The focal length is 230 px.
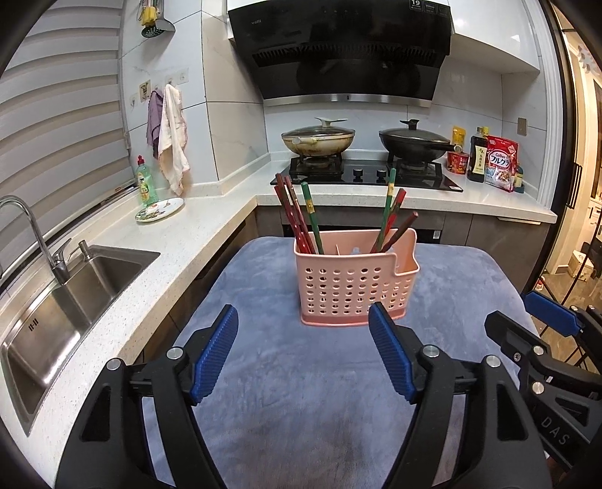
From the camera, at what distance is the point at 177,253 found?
484 millimetres

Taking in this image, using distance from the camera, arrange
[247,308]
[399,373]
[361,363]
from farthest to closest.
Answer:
[247,308]
[361,363]
[399,373]

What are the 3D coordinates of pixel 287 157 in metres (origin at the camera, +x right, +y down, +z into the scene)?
(-0.083, -0.495, 1.262)

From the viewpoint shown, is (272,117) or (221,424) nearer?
(221,424)

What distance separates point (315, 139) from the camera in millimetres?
807

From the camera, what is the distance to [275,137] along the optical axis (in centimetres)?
121.8

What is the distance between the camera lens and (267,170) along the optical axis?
3.510 ft

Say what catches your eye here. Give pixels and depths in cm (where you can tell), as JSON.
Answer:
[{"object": "blue-grey plush cloth", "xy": [301, 376], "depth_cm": 28.9}, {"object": "pink perforated utensil holder", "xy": [356, 286], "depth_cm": 31.8}, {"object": "steel sink", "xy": [72, 297]}, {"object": "black gas hob", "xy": [361, 173], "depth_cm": 81.9}, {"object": "white counter", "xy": [376, 196], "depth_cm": 70.2}]

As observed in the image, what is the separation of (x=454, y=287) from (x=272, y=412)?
41.6cm

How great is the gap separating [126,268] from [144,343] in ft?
0.902

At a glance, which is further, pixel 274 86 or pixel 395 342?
pixel 274 86

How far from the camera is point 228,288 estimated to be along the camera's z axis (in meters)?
0.457

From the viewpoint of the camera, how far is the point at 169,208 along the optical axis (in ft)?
2.397

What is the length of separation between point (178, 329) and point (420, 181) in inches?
36.81

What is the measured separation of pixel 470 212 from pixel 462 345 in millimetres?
555

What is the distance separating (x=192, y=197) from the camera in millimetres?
826

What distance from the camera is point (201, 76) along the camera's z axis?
0.582 metres

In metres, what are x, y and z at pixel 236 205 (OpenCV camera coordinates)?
(-0.208, -0.122, 0.705)
